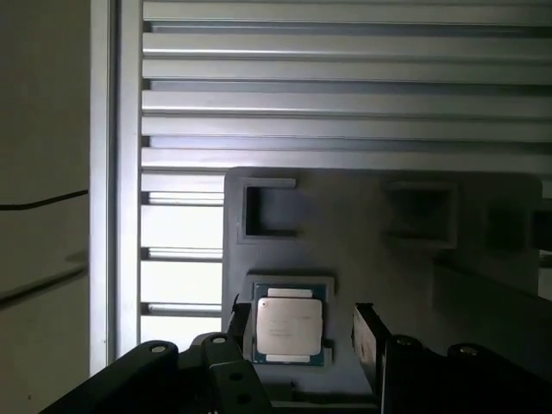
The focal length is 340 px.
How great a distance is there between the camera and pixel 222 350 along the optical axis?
10.6cm

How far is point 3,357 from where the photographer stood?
109.1cm

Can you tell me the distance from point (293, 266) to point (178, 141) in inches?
4.66

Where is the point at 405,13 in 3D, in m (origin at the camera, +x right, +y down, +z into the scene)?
(0.089, -0.136, 0.232)

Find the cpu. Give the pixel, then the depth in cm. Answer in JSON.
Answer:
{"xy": [289, 328], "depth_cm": 21.9}

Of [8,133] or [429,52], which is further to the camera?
[8,133]

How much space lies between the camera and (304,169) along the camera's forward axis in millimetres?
233

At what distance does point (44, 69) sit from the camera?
1047 mm

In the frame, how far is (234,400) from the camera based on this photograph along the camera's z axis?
0.261ft

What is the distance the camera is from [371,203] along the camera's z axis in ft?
0.759

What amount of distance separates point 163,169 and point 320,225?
0.384 ft

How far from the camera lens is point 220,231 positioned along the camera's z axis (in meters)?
0.240

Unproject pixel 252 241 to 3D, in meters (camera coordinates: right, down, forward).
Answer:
(-0.014, 0.018, 0.195)

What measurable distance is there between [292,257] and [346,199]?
2.11 inches

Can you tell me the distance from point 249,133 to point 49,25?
1183 mm

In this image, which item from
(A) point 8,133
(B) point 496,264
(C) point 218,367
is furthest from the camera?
(A) point 8,133

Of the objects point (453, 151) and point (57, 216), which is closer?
point (453, 151)

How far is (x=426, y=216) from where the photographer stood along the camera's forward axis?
230 millimetres
